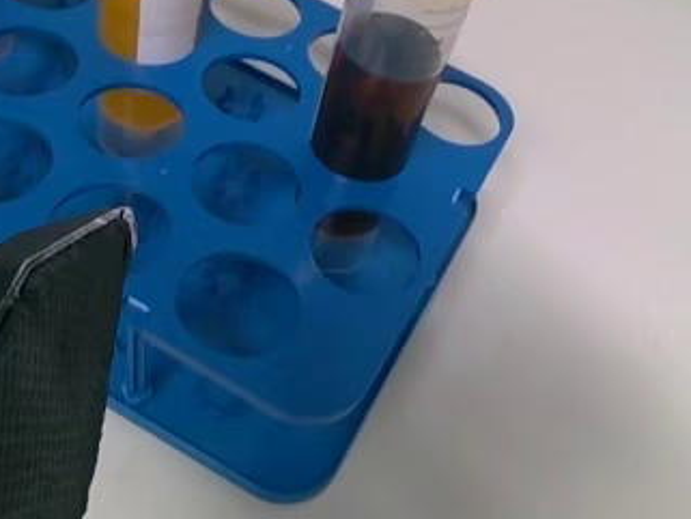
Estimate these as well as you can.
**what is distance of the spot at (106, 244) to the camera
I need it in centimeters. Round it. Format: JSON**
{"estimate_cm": 9}

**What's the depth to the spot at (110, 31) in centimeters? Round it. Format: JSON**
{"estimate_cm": 22}

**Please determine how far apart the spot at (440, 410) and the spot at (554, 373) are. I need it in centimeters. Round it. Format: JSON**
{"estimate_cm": 4}

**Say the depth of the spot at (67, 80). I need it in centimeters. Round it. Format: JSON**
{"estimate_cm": 22}

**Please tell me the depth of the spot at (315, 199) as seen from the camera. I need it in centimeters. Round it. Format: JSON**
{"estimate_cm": 21}

